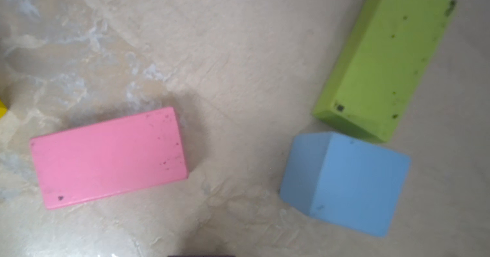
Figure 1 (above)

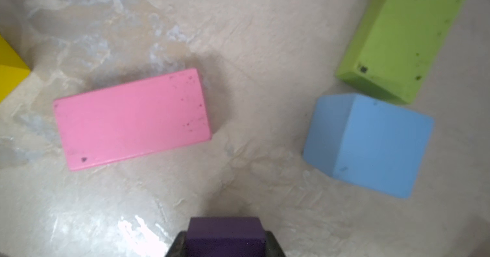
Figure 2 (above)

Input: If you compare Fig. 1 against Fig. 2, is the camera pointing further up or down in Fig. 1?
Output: up
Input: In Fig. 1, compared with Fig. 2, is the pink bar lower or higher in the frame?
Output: lower
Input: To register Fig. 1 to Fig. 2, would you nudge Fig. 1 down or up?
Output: up
